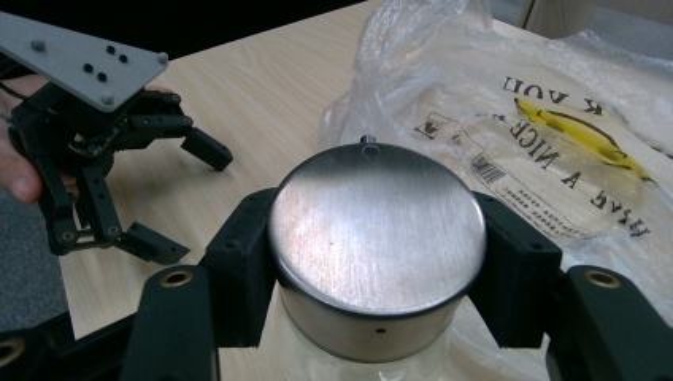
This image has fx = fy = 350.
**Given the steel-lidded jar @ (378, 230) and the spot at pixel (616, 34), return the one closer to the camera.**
steel-lidded jar @ (378, 230)

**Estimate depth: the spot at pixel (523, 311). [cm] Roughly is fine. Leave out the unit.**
7

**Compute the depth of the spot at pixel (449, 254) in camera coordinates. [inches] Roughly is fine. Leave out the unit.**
3

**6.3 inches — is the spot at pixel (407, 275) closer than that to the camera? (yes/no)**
Yes.

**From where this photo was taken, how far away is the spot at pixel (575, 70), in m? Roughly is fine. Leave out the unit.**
0.27

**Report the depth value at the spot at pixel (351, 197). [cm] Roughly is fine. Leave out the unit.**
8

